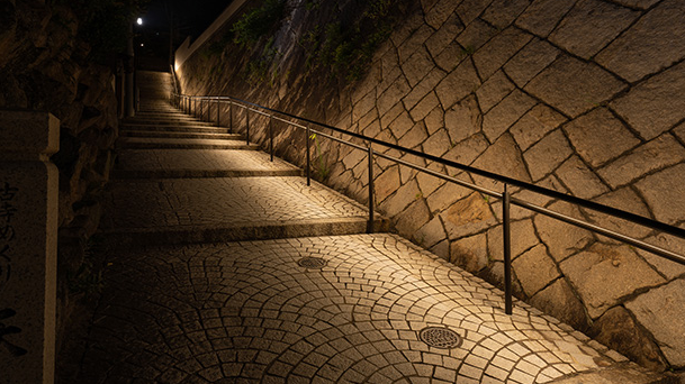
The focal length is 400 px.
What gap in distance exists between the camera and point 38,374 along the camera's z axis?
4.61 ft

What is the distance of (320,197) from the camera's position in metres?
5.84

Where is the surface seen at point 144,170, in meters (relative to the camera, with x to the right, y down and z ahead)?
(-2.99, -0.33, 6.10)

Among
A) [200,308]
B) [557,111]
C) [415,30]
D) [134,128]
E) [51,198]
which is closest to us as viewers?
[51,198]

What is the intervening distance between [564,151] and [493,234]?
0.94m

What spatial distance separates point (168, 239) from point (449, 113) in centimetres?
331

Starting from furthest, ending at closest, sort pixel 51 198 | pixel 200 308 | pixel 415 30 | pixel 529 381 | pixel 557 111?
pixel 415 30, pixel 557 111, pixel 200 308, pixel 529 381, pixel 51 198

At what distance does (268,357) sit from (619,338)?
2.31m

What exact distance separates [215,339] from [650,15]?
397 centimetres

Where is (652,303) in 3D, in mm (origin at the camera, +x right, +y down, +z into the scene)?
(1991, 719, 2592)

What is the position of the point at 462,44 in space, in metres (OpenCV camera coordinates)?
(1.39, -1.71, 4.73)

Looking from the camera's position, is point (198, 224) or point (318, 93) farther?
point (318, 93)

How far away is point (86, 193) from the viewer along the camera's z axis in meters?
3.77

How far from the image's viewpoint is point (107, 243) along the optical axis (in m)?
3.79

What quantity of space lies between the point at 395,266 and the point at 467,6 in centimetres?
325

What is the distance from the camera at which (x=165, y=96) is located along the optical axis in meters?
23.5

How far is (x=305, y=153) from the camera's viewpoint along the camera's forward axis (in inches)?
289

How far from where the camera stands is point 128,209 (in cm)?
464

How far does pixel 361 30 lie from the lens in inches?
261

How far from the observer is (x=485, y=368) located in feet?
7.85

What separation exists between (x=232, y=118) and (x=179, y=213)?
280 inches

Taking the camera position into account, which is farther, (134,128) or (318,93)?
(134,128)

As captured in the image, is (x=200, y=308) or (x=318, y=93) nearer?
(x=200, y=308)
